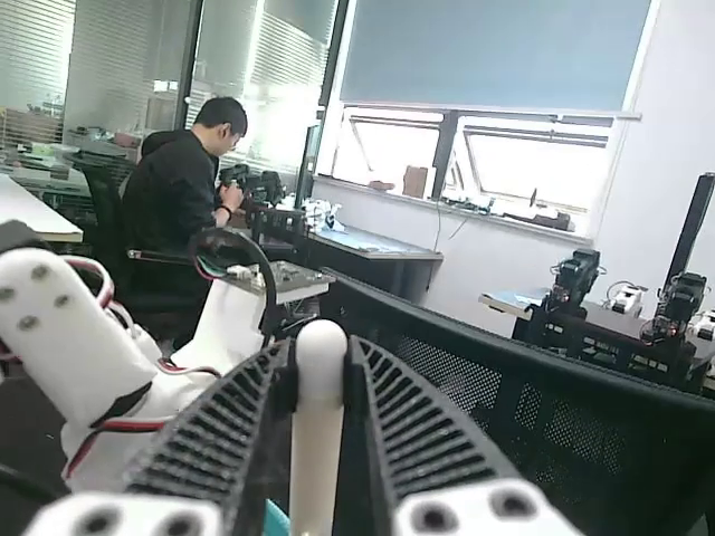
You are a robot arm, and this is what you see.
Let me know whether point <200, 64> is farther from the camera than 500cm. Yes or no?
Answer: No.
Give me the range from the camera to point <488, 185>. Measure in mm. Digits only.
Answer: 2643
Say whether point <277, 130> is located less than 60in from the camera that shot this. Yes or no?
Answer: No.
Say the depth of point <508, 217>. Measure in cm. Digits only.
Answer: 255.1
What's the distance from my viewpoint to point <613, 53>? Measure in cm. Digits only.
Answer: 218.7
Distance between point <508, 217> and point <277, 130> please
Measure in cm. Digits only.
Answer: 163.1
